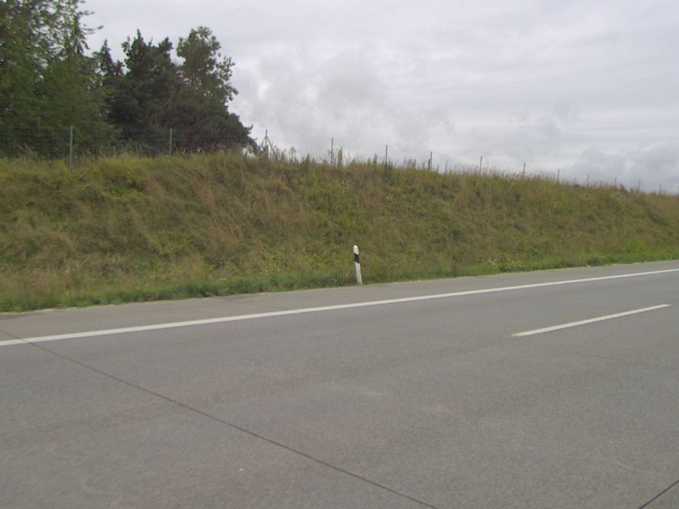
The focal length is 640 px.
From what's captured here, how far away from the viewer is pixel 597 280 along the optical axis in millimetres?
19318

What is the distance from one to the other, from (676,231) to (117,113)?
42.2 meters

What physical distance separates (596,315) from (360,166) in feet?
63.7

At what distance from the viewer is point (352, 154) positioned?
2980 cm

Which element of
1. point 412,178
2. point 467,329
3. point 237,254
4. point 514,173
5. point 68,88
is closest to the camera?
point 467,329

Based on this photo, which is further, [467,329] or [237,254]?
[237,254]

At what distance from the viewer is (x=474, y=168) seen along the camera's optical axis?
121 feet

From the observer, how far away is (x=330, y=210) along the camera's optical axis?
83.0 ft

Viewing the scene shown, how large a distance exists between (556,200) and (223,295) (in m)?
31.1

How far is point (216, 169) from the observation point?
23.8m

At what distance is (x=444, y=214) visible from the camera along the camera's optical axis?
30533 mm

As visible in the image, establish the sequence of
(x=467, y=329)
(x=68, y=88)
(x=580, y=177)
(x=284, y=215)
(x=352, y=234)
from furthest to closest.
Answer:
(x=580, y=177), (x=68, y=88), (x=352, y=234), (x=284, y=215), (x=467, y=329)

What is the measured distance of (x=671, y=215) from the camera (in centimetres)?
5228

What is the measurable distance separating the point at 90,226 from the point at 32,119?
1557 centimetres

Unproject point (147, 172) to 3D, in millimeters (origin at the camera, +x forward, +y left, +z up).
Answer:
(21056, 6548, 2687)

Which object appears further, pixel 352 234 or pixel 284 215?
pixel 352 234

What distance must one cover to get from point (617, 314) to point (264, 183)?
14.9 meters

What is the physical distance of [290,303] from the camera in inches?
495

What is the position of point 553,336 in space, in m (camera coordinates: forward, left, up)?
(9.21, -2.95, -1.09)

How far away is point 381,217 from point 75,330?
19.2 m

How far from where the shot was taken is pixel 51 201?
17.9m

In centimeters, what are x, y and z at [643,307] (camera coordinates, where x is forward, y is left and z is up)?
(1277, -576, -95)

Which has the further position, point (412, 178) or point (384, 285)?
point (412, 178)
